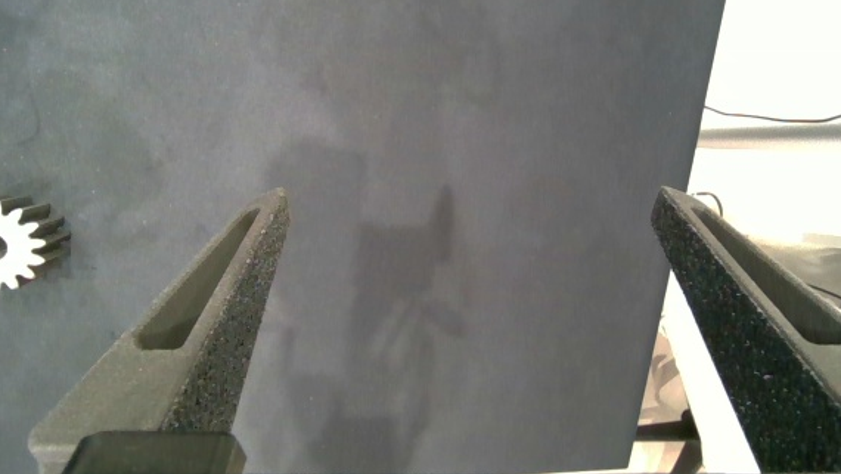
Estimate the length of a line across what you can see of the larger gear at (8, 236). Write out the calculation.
True span ≈ 4.8 cm
Edges: (8, 198), (8, 287)
Span in pixels = 287 - 198 = 89 px
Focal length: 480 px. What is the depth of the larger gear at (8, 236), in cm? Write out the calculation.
Distance = focal length × true span / span in pixels = 480 × 4.8 / 89 = 25.9 cm
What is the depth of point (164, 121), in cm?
29.2
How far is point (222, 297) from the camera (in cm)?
8.7
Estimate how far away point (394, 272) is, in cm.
34.5
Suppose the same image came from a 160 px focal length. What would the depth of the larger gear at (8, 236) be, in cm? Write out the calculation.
Distance = focal length × true span / span in pixels = 160 × 4.8 / 89 = 8.6 cm
